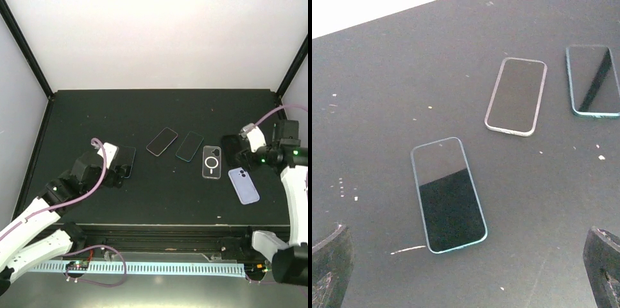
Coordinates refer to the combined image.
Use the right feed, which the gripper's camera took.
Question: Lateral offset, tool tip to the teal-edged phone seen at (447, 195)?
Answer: 29 millimetres left.

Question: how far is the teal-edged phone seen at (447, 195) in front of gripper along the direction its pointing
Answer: 198 millimetres.

